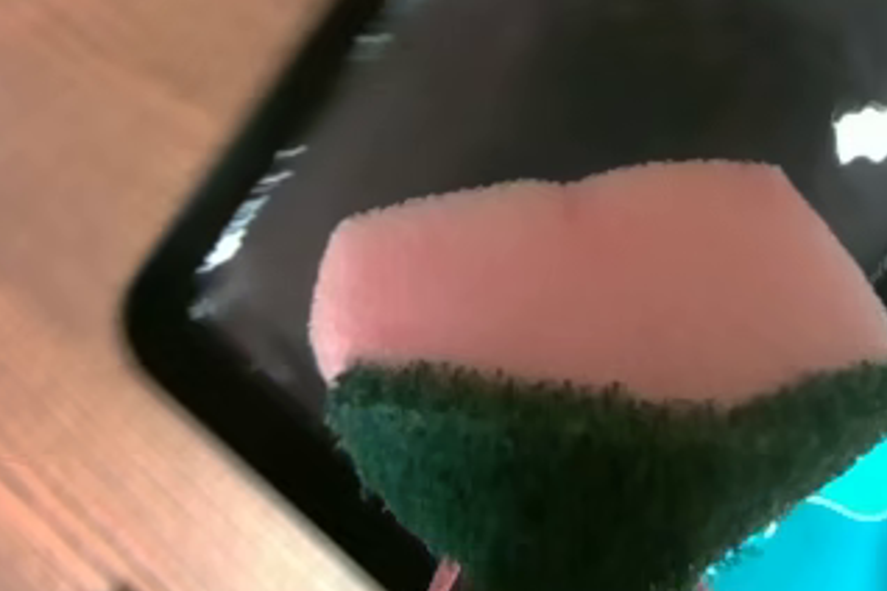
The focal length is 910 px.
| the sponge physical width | 4.9 cm |
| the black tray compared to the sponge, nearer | the sponge |
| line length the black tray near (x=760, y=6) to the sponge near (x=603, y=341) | 22.0 cm |
